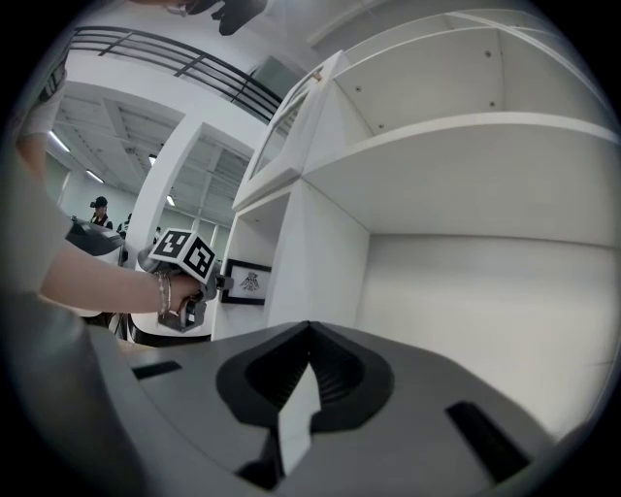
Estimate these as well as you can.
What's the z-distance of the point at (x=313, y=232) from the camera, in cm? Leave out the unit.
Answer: 20.0
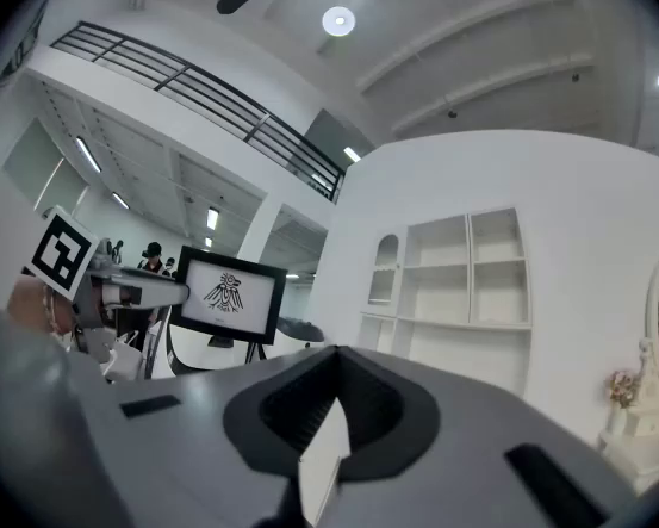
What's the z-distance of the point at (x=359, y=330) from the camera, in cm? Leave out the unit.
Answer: 116.6
